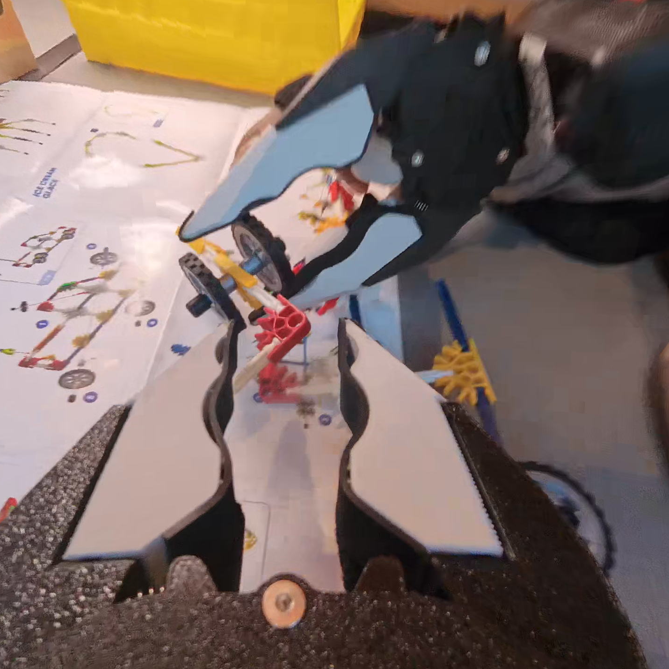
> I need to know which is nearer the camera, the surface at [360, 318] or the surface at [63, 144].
the surface at [360, 318]
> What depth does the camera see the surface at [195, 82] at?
42.1 cm
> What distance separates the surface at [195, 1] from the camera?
36.2 cm
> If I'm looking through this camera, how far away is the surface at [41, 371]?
19.0 cm
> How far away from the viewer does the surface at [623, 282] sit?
31.0 cm
